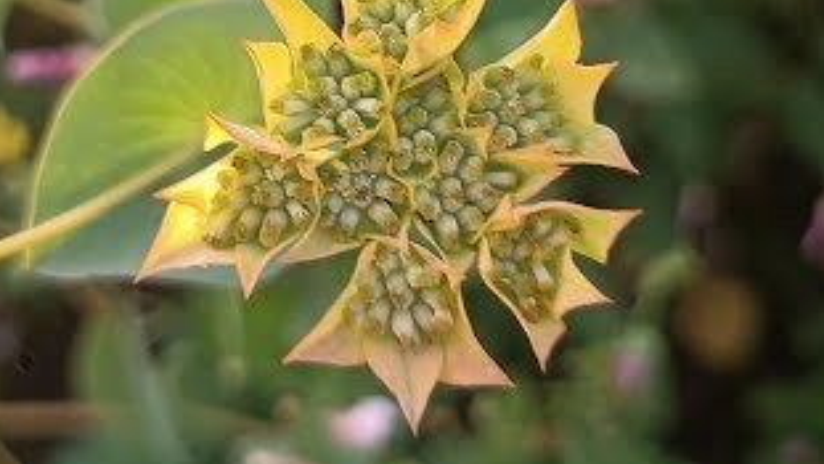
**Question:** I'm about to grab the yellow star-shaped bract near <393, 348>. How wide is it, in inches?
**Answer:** It measures about 0.6 inches.

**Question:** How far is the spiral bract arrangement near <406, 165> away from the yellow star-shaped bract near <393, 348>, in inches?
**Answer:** Straight line: 0.6 inches.

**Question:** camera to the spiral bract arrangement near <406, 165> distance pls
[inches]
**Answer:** That's 7.2 inches.

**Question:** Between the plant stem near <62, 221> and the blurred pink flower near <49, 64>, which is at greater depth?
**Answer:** It would be the blurred pink flower.

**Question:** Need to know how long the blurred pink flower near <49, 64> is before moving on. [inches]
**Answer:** About 0.4 inches.

